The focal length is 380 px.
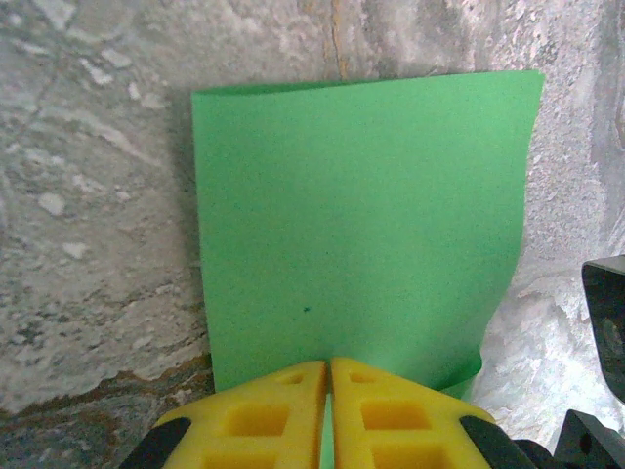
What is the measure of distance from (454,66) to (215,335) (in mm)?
73

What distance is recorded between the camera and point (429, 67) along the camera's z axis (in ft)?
0.25

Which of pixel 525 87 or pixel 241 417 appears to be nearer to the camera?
pixel 241 417

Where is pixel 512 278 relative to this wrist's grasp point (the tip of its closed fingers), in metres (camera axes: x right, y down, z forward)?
(0.069, -0.019, 0.044)

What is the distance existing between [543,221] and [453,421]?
3.96 inches

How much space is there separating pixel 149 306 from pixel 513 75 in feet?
0.31

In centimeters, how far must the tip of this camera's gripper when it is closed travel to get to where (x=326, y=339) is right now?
1.2

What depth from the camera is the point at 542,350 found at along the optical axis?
0.615ft

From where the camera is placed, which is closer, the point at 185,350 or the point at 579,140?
the point at 185,350

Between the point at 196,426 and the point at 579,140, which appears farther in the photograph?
the point at 579,140

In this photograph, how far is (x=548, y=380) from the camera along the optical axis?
0.700ft

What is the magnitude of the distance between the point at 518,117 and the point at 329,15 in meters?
0.06

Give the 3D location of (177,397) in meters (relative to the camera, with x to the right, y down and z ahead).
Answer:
(-0.026, 0.030, 0.070)

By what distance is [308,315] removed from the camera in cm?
8.1

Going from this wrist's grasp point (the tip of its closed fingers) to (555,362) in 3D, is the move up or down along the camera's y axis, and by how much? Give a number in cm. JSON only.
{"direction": "down", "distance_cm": 3.5}

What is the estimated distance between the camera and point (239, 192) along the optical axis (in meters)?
0.06

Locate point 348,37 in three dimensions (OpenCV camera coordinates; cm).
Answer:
(0.5, -3.3, 6.4)

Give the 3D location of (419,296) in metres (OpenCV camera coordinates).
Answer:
(0.027, 0.016, 0.103)

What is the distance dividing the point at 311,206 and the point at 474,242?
0.196 ft

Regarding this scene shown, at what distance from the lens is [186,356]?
0.223ft

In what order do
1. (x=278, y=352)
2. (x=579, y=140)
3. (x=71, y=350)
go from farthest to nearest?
(x=579, y=140) > (x=278, y=352) > (x=71, y=350)

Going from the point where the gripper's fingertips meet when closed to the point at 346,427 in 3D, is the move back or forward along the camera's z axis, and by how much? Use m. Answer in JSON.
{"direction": "back", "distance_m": 0.033}

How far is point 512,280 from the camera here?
13.7 cm

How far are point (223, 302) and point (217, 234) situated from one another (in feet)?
0.04

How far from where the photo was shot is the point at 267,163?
0.06 meters

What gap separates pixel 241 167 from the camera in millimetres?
61

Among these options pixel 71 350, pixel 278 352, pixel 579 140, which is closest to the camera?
pixel 71 350
